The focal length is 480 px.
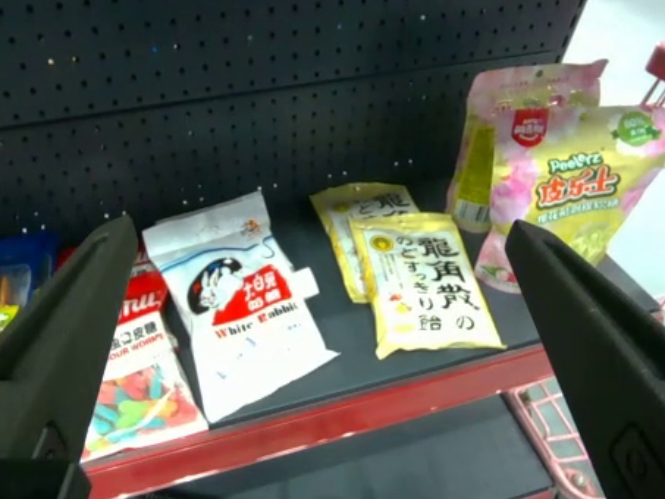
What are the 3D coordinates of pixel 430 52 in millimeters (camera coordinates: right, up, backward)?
(115, 232, -583)

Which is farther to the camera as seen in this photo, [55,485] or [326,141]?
[326,141]

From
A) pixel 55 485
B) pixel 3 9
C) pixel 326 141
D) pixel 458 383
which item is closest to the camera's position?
pixel 55 485

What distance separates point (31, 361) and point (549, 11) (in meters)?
0.684

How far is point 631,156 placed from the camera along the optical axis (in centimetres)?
49.1

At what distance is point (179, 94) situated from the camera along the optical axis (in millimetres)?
508

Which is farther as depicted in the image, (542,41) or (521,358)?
(542,41)

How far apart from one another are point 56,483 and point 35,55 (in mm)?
498

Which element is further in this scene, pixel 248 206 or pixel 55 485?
pixel 248 206

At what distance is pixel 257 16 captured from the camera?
1.599 ft

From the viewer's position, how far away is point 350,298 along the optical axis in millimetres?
541

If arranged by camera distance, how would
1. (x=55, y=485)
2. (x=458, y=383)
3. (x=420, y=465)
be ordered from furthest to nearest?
1. (x=420, y=465)
2. (x=458, y=383)
3. (x=55, y=485)

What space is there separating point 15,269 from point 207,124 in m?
0.269

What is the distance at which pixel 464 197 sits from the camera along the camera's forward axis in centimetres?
60.1

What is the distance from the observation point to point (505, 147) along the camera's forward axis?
19.07 inches

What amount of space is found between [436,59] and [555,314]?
21.43 inches

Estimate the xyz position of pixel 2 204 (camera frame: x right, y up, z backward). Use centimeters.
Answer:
(-37.3, 5.1, -51.2)

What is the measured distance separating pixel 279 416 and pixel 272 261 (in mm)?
158

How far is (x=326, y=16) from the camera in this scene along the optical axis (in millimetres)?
513

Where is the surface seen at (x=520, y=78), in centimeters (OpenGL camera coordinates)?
(19.6, 17.9, -52.6)

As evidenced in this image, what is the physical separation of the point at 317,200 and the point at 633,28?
9.530ft

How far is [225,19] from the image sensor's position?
1.566ft

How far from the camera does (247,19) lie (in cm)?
48.5
